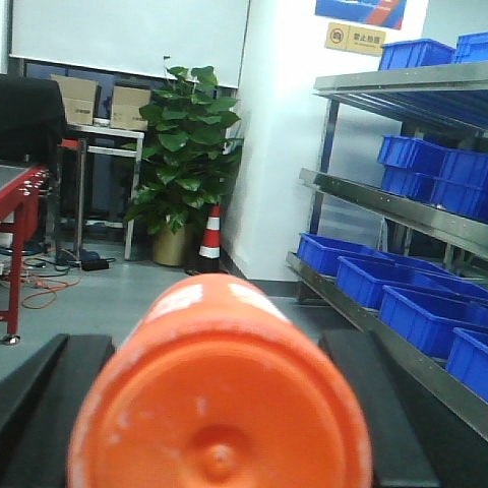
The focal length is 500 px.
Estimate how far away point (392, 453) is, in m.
0.08
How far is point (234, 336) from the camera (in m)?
0.08
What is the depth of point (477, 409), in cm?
160.4
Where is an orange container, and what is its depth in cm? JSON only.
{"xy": [218, 395], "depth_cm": 7.9}
